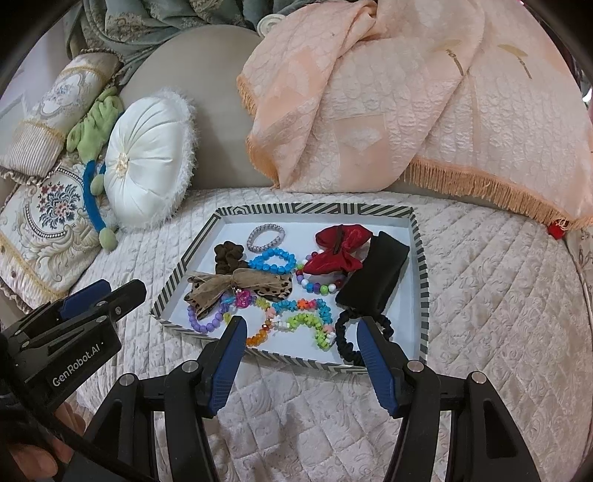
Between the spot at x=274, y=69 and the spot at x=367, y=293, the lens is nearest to the spot at x=367, y=293.
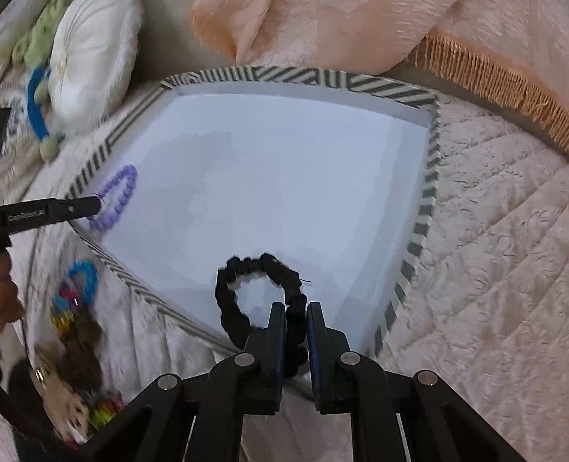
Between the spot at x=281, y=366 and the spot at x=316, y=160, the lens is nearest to the spot at x=281, y=366.
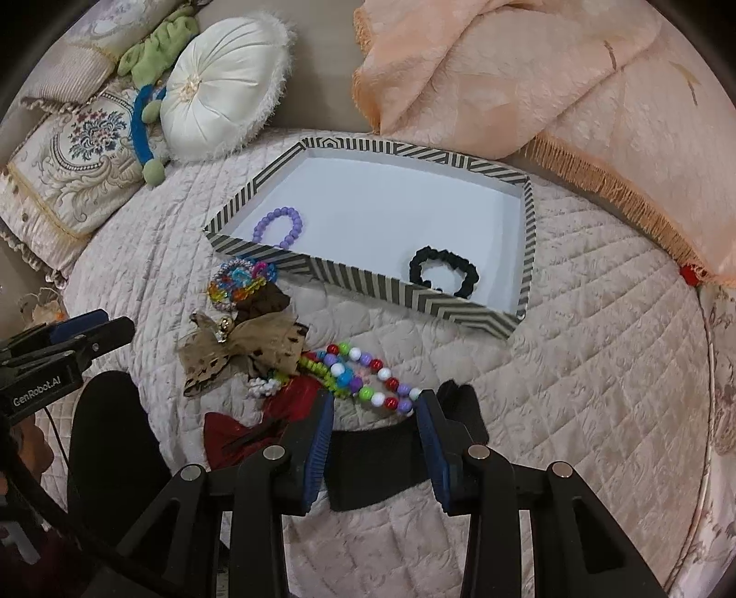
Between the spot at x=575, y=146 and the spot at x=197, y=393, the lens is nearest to the spot at x=197, y=393.
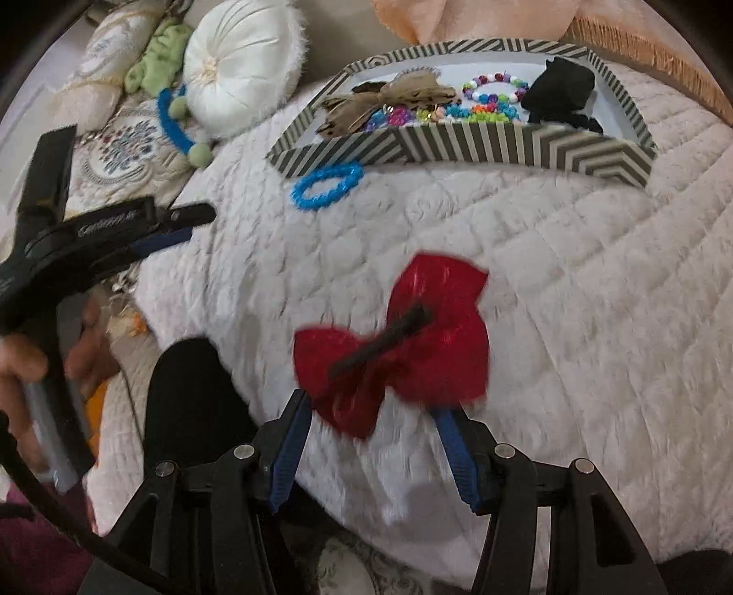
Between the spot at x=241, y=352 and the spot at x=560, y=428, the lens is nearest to the spot at x=560, y=428.
